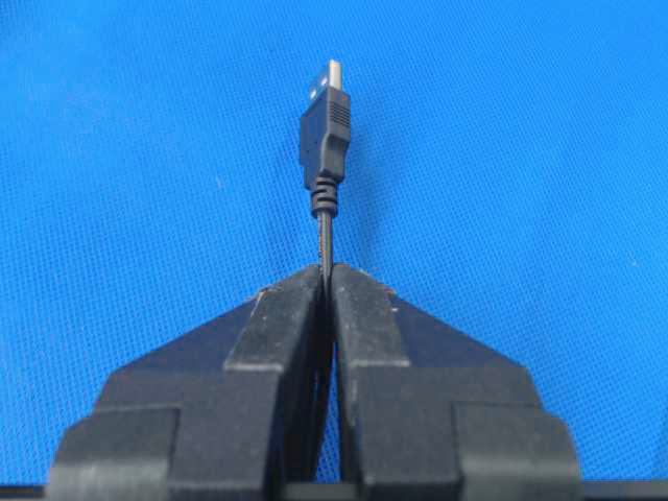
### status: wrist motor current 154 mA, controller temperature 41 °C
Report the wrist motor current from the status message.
154 mA

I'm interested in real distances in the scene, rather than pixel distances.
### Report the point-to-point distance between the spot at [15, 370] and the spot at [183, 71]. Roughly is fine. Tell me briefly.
roughly 0.10 meters

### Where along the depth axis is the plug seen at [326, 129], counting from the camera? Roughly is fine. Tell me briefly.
0.16 meters, roughly.

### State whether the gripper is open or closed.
The gripper is closed, with its jaws pinched around a thin cable.

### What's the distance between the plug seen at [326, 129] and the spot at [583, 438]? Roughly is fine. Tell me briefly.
Roughly 0.10 meters in a straight line.

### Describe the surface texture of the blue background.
fine woven, fabric-like texture

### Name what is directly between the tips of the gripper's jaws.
a thin black cable

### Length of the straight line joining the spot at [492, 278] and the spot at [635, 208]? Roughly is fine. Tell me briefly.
I'd say 0.05 meters.

